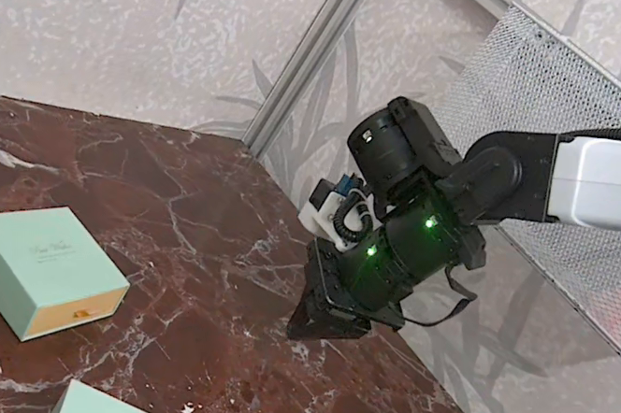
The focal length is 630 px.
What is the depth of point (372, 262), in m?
0.528
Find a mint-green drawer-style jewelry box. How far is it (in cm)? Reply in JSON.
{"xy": [53, 285], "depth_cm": 46.6}
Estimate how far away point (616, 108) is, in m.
0.692
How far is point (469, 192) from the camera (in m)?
0.457
